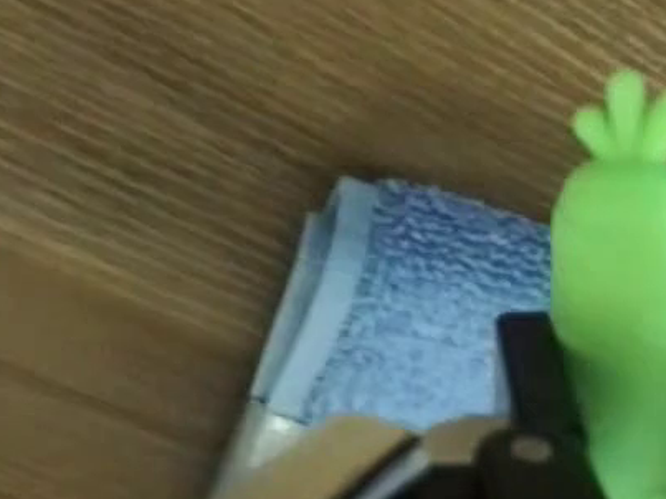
the spot at pixel (252, 321) vs the spot at pixel (623, 346) nearer camera = The spot at pixel (623, 346).
the spot at pixel (559, 78) z distance from camera = 242 mm.
measured distance the green-handled spoon at pixel (635, 260) to the spot at pixel (252, 321) = 125 mm.
the green-handled spoon at pixel (635, 260) vs the spot at pixel (93, 362) nearer camera = The green-handled spoon at pixel (635, 260).
the spot at pixel (562, 114) depth = 246 mm.
viewer distance to the spot at pixel (113, 68) = 243 mm.
the spot at pixel (597, 212) distance from the spot at pixel (93, 362) = 145 mm.
the spot at pixel (597, 212) distance from viewpoint = 156 mm.
